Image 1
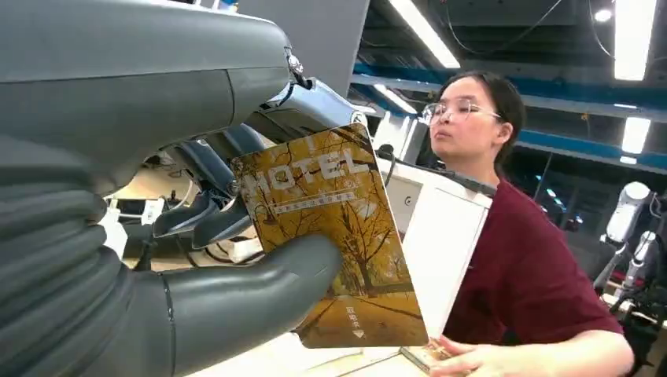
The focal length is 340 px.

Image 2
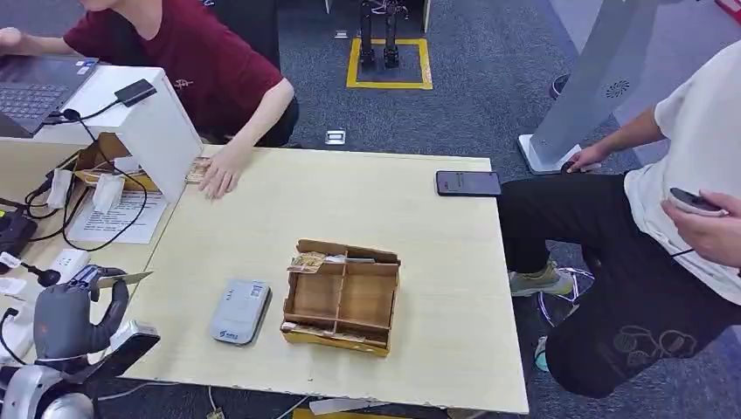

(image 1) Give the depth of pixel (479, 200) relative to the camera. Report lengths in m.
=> About 0.484 m
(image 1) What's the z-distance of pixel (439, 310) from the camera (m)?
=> About 0.493 m
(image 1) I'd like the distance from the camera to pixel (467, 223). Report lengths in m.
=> About 0.483 m
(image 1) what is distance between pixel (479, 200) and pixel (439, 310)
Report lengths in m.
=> About 0.171 m
